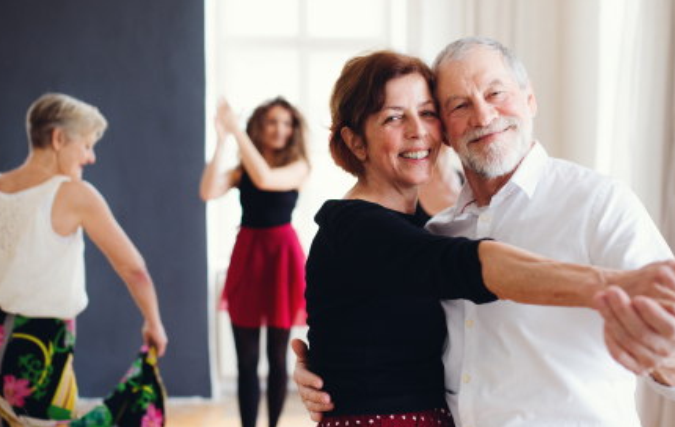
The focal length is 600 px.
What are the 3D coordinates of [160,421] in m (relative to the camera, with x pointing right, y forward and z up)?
(-0.66, 2.29, -0.78)

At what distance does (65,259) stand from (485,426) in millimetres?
1758

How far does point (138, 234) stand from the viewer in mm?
4319

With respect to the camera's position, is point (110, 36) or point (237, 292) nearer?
point (237, 292)

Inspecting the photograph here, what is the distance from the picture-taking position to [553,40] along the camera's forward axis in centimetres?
295

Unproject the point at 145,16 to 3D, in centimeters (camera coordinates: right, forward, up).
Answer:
(-136, 426, 139)

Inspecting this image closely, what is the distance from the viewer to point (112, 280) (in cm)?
434

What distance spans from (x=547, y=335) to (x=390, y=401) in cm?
31

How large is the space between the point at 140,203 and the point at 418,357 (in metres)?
3.52

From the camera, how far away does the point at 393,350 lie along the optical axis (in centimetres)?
115

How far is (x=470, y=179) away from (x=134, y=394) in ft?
5.29

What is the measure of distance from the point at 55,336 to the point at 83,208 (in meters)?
0.48

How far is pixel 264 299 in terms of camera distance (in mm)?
3121

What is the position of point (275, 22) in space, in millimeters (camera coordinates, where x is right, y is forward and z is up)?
(-505, 4915, 1557)

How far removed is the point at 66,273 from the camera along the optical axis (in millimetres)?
2256

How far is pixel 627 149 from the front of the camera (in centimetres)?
245

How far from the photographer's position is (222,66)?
4872 mm

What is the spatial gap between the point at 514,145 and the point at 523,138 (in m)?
0.03

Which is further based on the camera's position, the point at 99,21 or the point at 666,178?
the point at 99,21

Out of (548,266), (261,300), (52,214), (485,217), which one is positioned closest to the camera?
(548,266)

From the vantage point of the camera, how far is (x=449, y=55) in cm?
128

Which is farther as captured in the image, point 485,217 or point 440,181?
point 440,181

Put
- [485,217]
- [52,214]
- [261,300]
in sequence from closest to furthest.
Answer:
[485,217] → [52,214] → [261,300]
